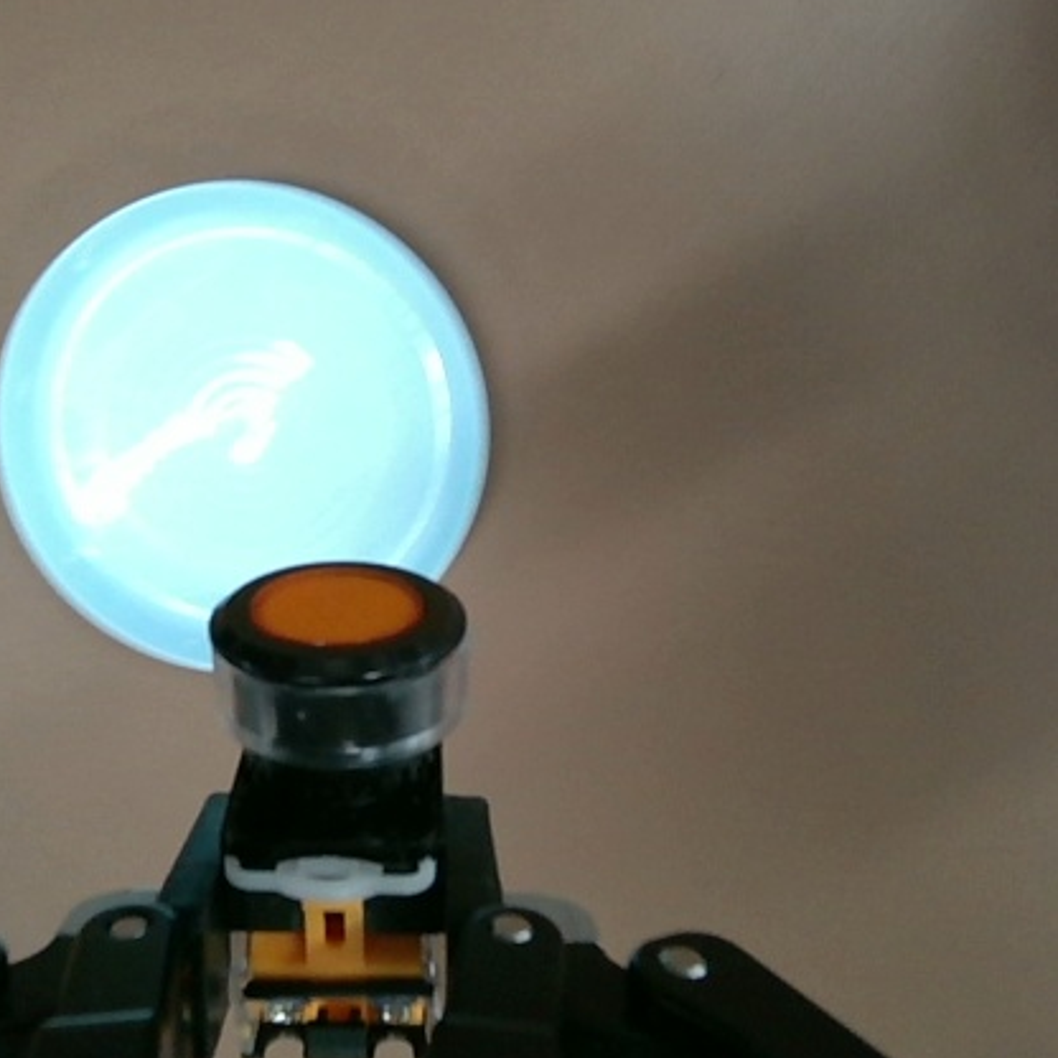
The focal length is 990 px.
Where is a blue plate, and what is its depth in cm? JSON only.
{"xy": [240, 415], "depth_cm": 37.8}
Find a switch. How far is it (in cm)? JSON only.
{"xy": [336, 748], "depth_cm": 11.9}
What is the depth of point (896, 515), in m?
0.387
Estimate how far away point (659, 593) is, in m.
0.395
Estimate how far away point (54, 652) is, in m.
0.406
